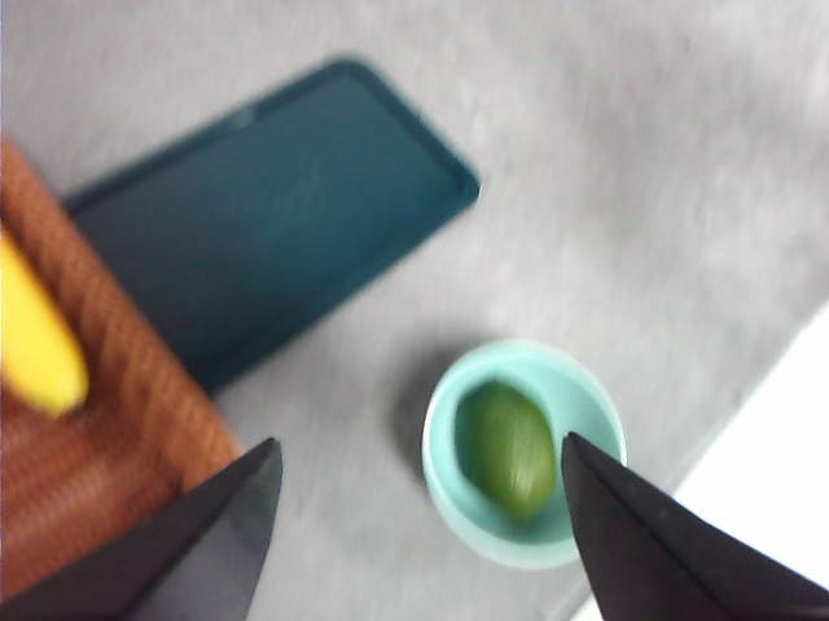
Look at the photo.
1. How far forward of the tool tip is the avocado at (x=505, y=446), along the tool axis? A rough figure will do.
19 cm
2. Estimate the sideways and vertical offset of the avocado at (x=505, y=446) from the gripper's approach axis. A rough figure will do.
right: 5 cm, then down: 13 cm
